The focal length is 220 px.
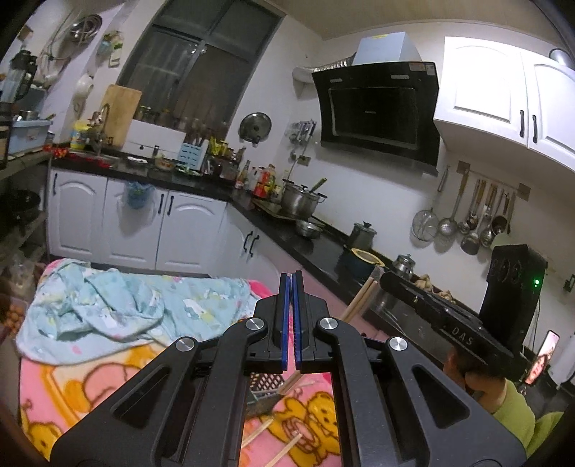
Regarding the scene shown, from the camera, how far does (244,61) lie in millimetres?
1659

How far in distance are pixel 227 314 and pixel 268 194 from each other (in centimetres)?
127.9

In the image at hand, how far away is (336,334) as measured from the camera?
0.071 meters

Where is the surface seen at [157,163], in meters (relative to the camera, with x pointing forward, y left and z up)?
(1.400, 0.970, 0.485)

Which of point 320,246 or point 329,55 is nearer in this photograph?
point 320,246

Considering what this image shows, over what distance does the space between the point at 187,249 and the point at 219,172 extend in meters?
0.720

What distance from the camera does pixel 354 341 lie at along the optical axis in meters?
0.067

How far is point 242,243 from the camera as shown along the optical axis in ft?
4.107

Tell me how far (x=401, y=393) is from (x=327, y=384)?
557 millimetres

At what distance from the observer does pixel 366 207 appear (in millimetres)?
1304

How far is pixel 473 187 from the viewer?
0.791 meters

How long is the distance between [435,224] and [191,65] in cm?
220.6

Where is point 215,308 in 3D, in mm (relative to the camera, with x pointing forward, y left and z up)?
(575, 204, -225)

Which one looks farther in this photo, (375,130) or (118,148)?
(118,148)

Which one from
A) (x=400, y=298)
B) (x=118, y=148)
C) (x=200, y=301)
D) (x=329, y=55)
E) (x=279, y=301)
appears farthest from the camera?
(x=329, y=55)

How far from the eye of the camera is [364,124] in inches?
46.59

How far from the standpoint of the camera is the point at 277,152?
2074 mm
